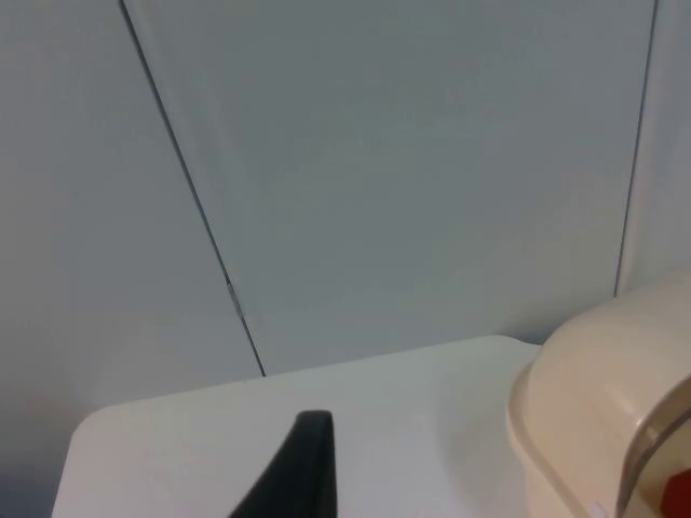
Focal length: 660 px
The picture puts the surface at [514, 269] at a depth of 683 mm.
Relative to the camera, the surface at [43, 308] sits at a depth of 647 mm.
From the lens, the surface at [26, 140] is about 533 mm away.
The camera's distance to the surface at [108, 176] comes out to 562 mm.
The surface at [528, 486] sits 524 mm from the camera.
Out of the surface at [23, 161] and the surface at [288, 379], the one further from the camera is the surface at [288, 379].
